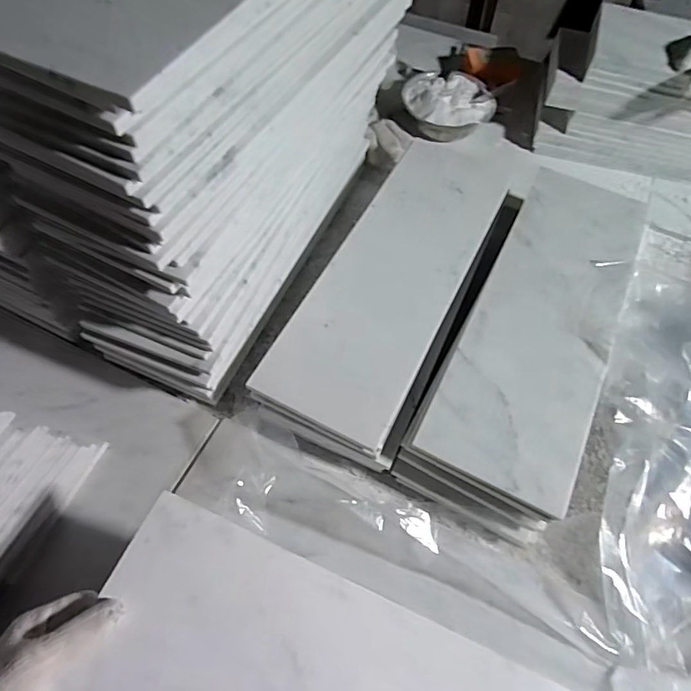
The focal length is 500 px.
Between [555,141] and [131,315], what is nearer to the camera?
[131,315]

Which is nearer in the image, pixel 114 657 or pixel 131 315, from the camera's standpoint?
pixel 114 657

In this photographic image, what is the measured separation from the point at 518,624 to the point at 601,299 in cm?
36.7

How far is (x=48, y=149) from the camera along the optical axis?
35.8 cm

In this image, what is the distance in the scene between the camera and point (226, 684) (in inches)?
14.08

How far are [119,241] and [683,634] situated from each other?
62.6cm

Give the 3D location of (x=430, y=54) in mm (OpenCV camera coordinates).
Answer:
(166, -569, 967)

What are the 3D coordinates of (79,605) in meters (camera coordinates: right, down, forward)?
(-0.195, 0.190, 0.363)

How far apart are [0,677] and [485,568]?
0.405 metres

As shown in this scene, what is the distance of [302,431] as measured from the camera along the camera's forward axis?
0.541 m

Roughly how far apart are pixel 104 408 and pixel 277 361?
0.720 ft

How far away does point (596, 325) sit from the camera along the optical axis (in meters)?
0.567

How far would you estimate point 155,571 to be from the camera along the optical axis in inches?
14.83

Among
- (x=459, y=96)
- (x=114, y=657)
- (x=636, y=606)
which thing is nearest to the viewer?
(x=114, y=657)

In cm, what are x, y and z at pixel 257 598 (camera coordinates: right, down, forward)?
(-6.8, 19.5, 38.2)

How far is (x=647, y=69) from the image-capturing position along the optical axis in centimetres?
70.8

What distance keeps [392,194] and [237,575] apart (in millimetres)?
500

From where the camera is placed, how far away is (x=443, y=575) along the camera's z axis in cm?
49.8

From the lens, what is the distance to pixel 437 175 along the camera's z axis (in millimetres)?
688

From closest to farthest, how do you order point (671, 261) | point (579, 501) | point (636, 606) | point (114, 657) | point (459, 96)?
1. point (114, 657)
2. point (636, 606)
3. point (579, 501)
4. point (671, 261)
5. point (459, 96)

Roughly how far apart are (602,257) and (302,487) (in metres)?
0.460

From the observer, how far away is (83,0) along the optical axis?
1.097ft

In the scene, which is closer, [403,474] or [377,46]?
[403,474]
